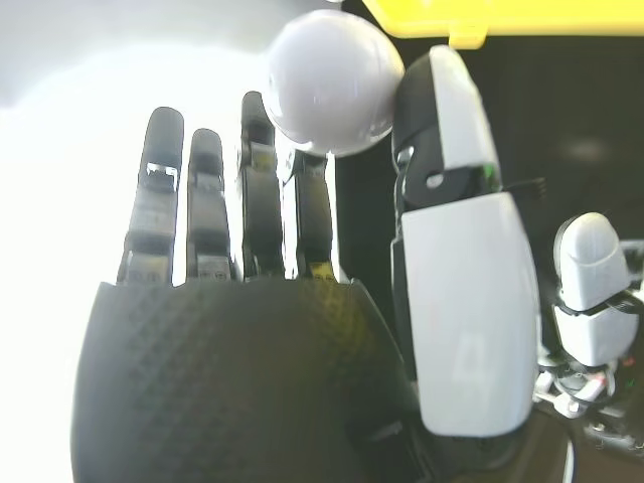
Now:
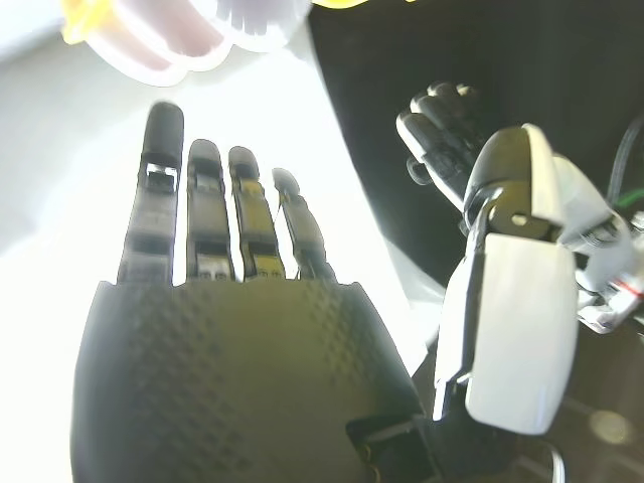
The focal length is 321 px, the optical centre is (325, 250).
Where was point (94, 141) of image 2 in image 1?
[106, 43]
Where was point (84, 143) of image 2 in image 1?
[95, 39]
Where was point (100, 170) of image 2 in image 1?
[100, 73]
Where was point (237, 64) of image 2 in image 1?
[270, 44]
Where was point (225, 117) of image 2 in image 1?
[242, 83]
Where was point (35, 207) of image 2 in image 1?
[12, 75]
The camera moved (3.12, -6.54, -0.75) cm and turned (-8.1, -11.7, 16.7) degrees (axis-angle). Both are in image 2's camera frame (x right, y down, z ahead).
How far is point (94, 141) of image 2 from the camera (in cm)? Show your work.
Match in image 1: (106, 43)
Lens distortion: too large to triangulate
Estimated depth ≈ 29.8 cm
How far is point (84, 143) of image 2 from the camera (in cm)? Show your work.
Match in image 1: (95, 39)
Lens distortion: too large to triangulate
Estimated depth ≈ 29.4 cm
